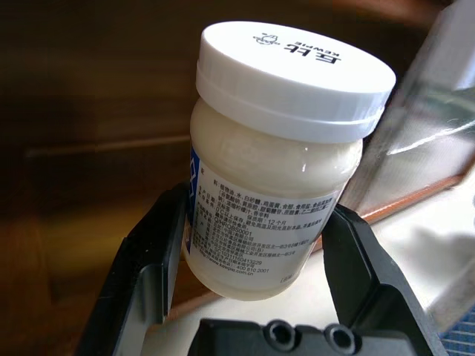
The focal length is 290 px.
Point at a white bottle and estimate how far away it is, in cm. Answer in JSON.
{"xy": [289, 104], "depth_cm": 6.0}
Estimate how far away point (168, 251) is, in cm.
7.5
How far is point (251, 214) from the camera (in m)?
0.078
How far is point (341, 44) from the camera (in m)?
0.090
